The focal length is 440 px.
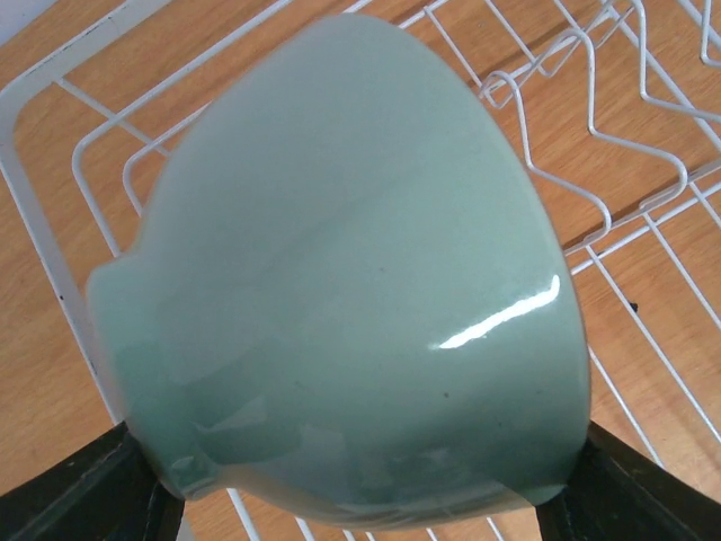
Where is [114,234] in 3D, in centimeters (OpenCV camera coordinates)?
(-16.5, -2.2, 29.8)

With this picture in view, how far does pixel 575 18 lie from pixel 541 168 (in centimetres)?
9.4

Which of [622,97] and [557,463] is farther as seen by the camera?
[622,97]

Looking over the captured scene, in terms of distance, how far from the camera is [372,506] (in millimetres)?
73

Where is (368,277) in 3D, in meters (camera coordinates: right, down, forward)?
(0.002, 0.002, 0.063)

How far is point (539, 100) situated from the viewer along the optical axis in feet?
0.850

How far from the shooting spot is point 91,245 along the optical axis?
30.0cm

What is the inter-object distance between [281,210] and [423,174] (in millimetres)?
22

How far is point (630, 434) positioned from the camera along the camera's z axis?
9.17 inches

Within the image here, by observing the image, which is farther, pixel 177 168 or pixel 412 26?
pixel 412 26

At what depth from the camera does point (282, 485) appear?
73 millimetres

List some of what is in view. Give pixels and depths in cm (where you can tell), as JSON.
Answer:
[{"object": "pale green bowl", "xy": [361, 282], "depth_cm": 6.3}, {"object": "rack wires", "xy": [642, 148]}]

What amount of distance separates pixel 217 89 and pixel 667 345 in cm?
31.3

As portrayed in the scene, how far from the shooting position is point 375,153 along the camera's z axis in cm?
6.5

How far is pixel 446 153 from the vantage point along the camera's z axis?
0.209 ft

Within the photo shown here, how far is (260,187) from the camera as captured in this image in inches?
2.67

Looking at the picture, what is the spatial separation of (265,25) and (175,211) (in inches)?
10.74

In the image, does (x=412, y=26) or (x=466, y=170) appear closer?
(x=466, y=170)
